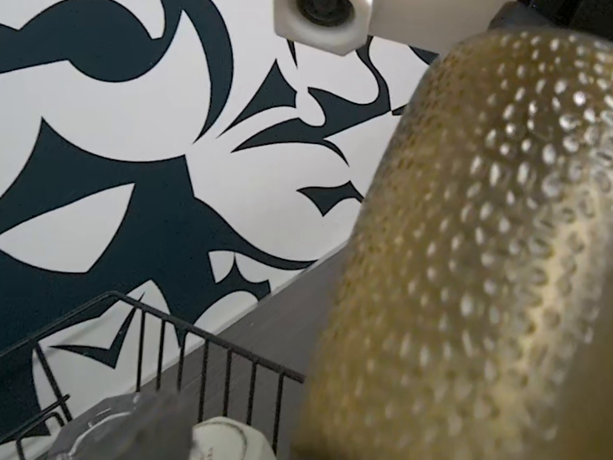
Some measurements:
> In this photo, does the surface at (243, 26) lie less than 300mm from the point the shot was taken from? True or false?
false
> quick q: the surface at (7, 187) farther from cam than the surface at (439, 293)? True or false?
true
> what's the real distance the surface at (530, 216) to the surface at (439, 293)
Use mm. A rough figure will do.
18
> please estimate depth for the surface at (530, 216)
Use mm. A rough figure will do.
83
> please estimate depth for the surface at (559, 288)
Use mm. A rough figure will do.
79
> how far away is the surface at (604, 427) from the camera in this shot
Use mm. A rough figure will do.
77
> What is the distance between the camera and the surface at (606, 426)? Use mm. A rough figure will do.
78
